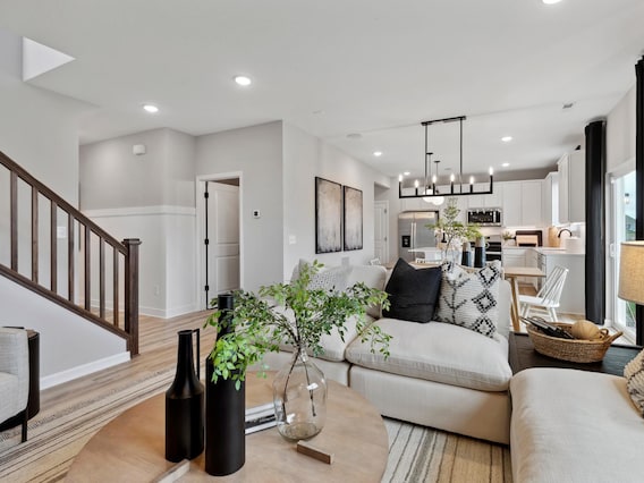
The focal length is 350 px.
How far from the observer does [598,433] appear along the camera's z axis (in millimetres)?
1167

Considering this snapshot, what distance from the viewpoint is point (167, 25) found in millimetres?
2513

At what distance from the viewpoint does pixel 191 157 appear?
17.2ft

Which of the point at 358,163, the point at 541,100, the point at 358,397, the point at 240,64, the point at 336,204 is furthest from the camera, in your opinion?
the point at 358,163

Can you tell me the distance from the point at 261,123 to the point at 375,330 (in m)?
4.10

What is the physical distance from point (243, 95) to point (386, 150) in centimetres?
310

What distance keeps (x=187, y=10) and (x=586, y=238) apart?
15.8ft

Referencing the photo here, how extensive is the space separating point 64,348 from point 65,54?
249 cm

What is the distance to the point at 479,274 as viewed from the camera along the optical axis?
2421 millimetres

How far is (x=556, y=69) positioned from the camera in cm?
313

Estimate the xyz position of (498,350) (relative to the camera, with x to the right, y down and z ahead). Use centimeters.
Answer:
(101, 63, 199)

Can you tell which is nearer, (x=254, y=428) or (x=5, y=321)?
(x=254, y=428)

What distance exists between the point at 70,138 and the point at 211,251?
227cm

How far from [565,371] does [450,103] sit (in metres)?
3.15

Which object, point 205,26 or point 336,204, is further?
point 336,204

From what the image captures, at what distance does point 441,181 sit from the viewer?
28.6 ft

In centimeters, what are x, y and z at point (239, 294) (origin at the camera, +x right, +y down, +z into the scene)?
(-25, 16, 108)

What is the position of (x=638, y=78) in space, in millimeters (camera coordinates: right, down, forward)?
(2624, -1347, 2854)

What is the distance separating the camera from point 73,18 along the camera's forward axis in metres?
2.46

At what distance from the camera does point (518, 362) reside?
2032 mm

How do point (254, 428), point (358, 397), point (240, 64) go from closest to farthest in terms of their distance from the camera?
point (254, 428) < point (358, 397) < point (240, 64)

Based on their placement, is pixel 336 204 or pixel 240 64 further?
pixel 336 204

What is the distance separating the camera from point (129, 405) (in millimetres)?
2418
